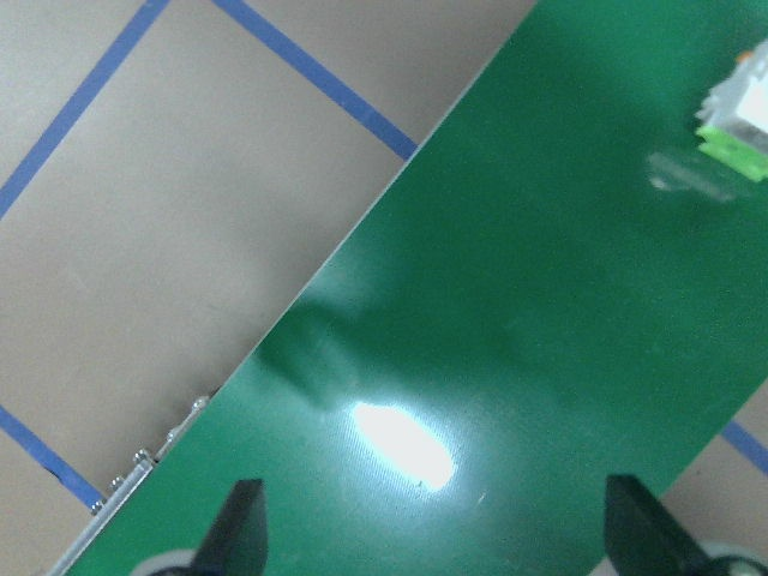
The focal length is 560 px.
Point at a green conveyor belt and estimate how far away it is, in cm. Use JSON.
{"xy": [545, 300], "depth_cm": 20.6}
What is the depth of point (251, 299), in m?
0.283
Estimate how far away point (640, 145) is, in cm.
20.3
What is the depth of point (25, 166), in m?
0.286
